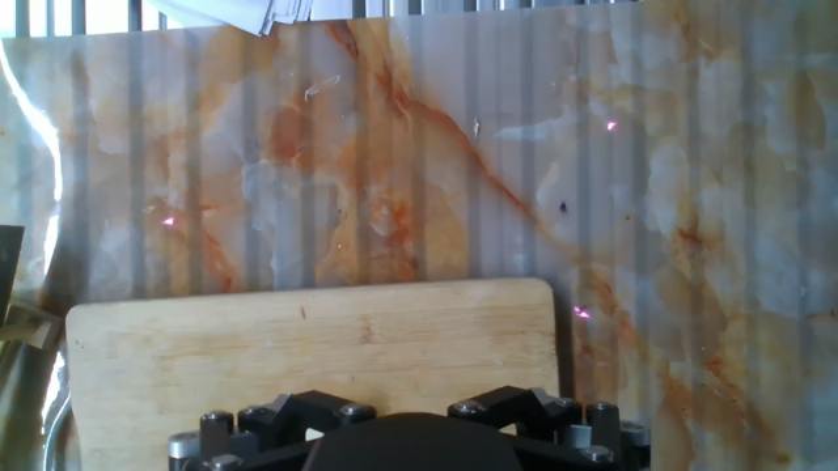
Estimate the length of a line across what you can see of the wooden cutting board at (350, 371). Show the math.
Actual size ≈ 33.3 cm
Edges: (70, 390), (556, 358)
Size in the image = √((556 − 70)² + (390 − 358)²) = 487 px
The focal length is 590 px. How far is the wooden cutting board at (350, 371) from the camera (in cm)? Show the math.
Distance = focal length × actual size ÷ size in the image = 590 × 33.3 ÷ 487 = 40.3 cm
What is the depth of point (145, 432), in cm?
40.4
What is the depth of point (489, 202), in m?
0.426
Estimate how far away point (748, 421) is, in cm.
43.1
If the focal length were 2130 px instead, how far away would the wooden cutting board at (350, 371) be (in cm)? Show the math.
Distance = focal length × actual size ÷ size in the image = 2130 × 33.3 ÷ 487 = 145.6 cm
